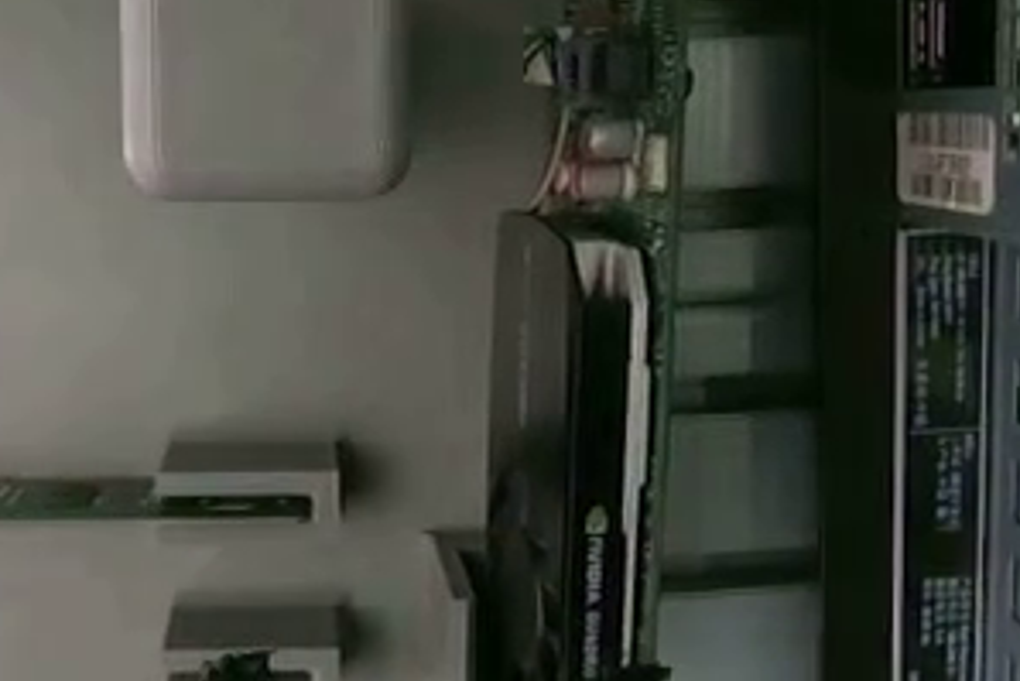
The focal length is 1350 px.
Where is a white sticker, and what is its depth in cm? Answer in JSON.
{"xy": [949, 148], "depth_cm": 24.4}
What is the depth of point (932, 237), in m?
0.27
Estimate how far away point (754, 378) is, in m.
0.29
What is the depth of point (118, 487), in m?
0.28
